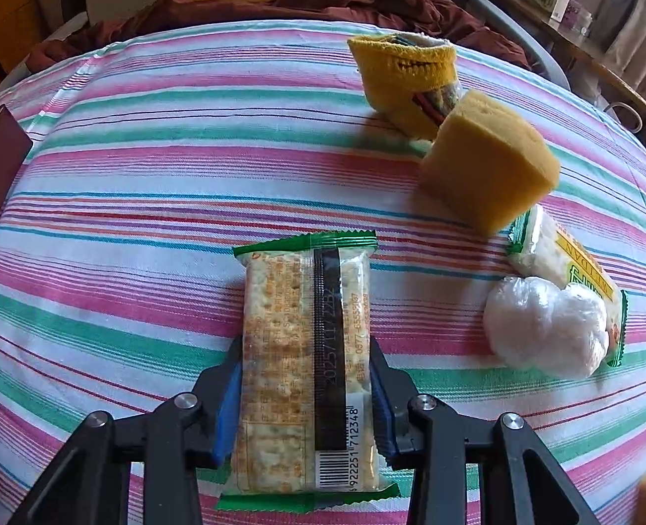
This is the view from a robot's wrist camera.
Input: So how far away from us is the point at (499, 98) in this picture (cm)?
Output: 22.0
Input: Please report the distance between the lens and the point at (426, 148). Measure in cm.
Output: 17.8
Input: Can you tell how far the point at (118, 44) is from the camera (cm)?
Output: 24.3
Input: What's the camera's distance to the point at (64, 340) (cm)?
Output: 10.7
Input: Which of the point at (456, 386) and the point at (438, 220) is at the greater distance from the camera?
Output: point at (438, 220)
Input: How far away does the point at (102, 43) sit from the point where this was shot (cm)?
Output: 28.2
